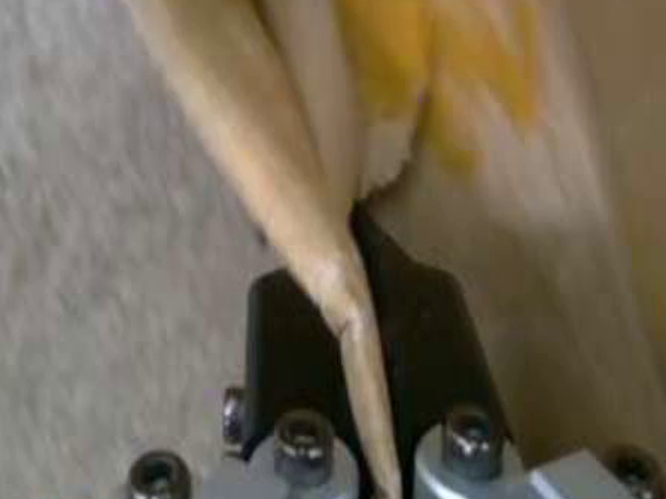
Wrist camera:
(1) How far from the surface at (207, 240) is the surface at (583, 377) (inches)? No need to be exact. Digits only.
Solution: 3
(2) Say the depth of the surface at (234, 309). Answer in inches. No need to be exact. Digits only.
Solution: 7
(3) Along the viewing direction, how far away is the surface at (3, 87) (inches)? No need to be exact. Digits only.
Solution: 7
(4) 10 in: is the surface at (87, 172) farther than that from the camera? Yes or no?
Solution: No.
(5) Guess how far the surface at (207, 240) is from the lens. Answer in inches. No need to be exact. Digits only.
Solution: 7
(6) Distance of the surface at (583, 377) from the lens (inches)? No need to be exact. Digits only.
Solution: 6
